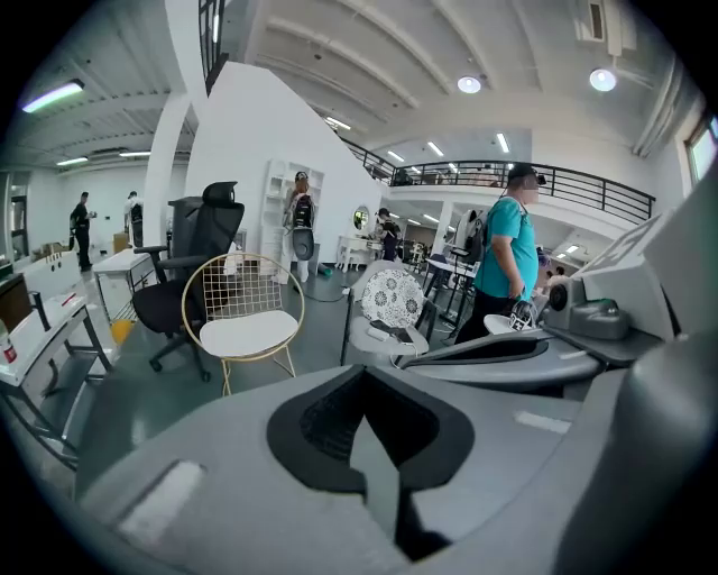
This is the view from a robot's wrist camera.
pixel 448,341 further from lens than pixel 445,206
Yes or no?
no
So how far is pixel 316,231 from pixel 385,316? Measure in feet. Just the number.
8.7
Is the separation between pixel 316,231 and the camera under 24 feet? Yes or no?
yes
